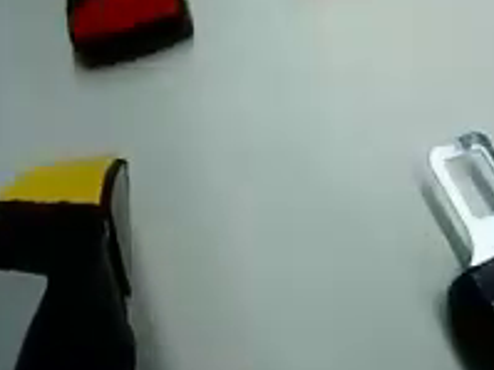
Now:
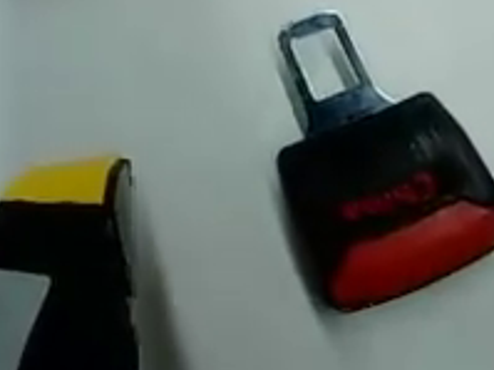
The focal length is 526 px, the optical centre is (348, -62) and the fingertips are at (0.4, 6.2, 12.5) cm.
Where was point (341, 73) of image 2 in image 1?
[492, 190]
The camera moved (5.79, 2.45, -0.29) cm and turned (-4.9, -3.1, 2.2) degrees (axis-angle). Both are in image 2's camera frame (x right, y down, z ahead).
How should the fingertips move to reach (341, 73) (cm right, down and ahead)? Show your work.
Same point in image 1: (492, 190)
Lens distortion: too large to triangulate
Depth by eye ≈ 16.4 cm
Right of the camera = (x - centre x) * depth / focal length = (341 - 348) * 16.4 / 526 = -0.2 cm
Down from the camera = (y - centre y) * depth / focal length = (73 - (-62)) * 16.4 / 526 = 4.2 cm
From the fingertips = (right, down, depth) - fingertips = (-0.2, 4.2, 16.4) - (0.4, 6.2, 12.5) = (-0.6, -2.0, 3.9) cm
Would the fingertips close on that exact spot? no
